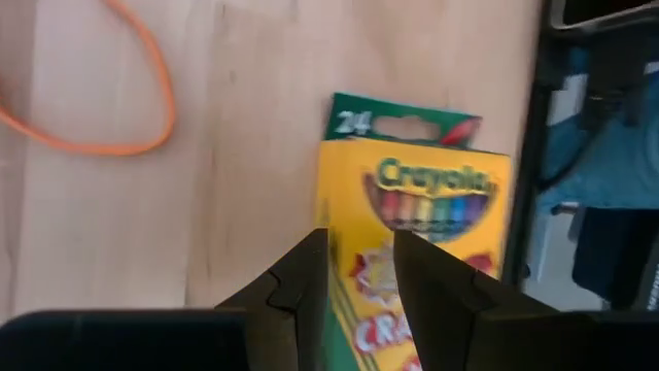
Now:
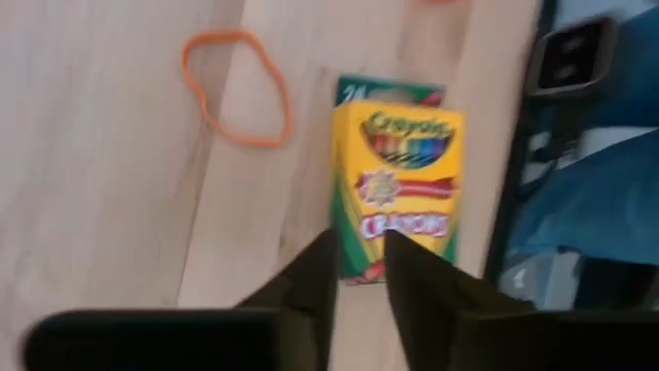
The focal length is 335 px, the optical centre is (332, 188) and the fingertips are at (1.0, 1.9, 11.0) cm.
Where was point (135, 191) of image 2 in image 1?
out of view
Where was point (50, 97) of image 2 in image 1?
out of view
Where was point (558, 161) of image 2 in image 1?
[598, 129]
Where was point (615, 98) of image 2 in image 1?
out of view
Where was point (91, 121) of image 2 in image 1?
out of view
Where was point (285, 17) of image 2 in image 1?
out of view
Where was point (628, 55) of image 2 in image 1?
out of view
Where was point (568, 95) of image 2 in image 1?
[618, 24]
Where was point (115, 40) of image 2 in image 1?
out of view
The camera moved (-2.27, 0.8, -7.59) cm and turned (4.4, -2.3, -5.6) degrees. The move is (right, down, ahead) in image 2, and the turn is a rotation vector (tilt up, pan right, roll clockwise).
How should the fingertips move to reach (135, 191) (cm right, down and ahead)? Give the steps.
Match in image 1: out of view, so can't triangulate
Estimated depth ~ 16.1 cm
Right of the camera = (x - centre x) * depth / focal length = (135 - 332) * 16.1 / 335 = -9.5 cm
Down from the camera = (y - centre y) * depth / focal length = (191 - 188) * 16.1 / 335 = 0.1 cm
From the fingertips = (right, down, depth) - fingertips = (-9.5, 0.1, 16.1) - (1.0, 1.9, 11.0) = (-10.5, -1.8, 5.1) cm
Is that point where the fingertips would close? no
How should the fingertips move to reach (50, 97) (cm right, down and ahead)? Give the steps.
Match in image 1: out of view, so can't triangulate
Estimated depth ~ 14.8 cm
Right of the camera ~ -12.6 cm
Down from the camera ~ -4.1 cm
From the fingertips = (right, down, depth) - fingertips = (-12.6, -4.1, 14.8) - (1.0, 1.9, 11.0) = (-13.6, -6.0, 3.8) cm
Is that point where the fingertips would close? no
